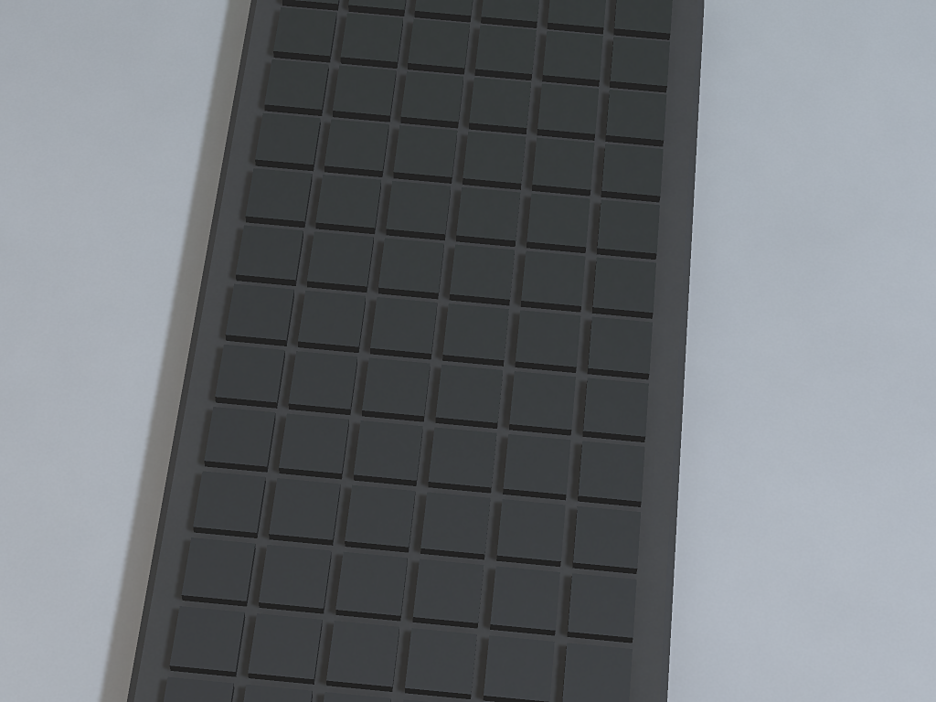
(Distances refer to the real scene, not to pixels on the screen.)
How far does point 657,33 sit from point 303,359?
0.147 metres

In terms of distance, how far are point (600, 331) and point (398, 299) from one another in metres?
0.054

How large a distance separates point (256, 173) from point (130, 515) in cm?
10.3

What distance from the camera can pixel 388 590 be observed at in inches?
24.35

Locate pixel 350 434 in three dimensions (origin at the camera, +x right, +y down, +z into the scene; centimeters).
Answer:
(-3.0, 2.1, 64.5)

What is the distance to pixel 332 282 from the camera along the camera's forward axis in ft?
2.186

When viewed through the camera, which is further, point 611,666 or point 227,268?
point 227,268

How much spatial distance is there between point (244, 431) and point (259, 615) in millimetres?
52

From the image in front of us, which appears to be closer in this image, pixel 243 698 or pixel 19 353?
pixel 243 698

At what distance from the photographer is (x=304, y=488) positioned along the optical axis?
24.92 inches

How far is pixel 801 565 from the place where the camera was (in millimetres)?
645

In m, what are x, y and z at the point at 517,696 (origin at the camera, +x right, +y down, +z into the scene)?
(0.012, 0.083, 0.605)

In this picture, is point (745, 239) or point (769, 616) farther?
point (745, 239)

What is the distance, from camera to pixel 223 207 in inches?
26.84

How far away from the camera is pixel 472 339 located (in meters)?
0.658

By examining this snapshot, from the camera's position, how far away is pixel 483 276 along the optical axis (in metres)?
0.669

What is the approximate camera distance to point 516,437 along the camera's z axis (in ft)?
2.109
